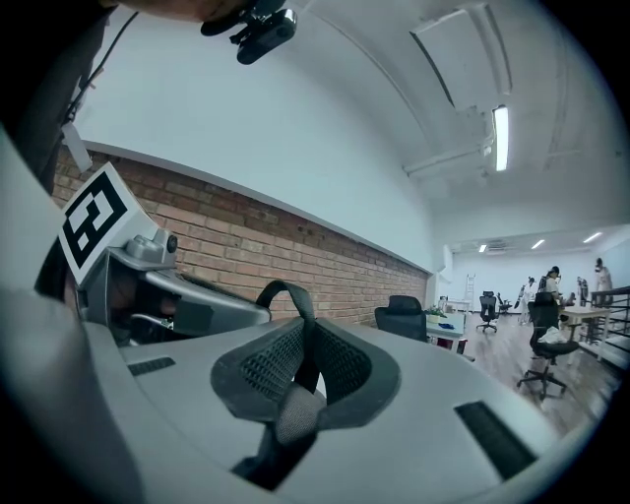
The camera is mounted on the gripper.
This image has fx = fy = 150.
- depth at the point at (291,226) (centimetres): 87
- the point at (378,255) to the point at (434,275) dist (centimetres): 228
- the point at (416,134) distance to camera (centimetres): 150
